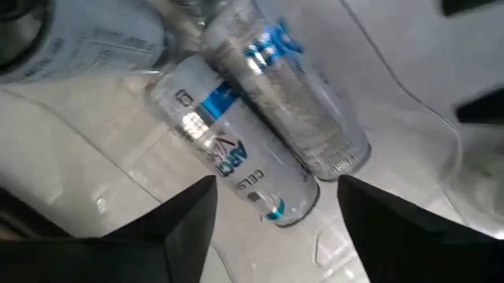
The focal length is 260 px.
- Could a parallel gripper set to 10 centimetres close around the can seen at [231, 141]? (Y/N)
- Y.
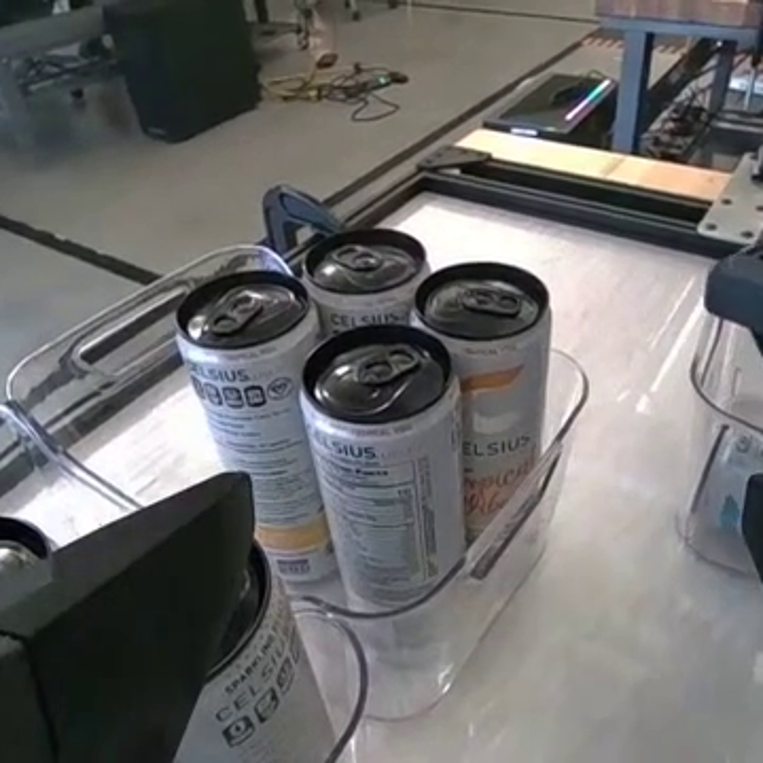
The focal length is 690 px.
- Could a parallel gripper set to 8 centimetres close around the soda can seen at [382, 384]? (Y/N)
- Y.
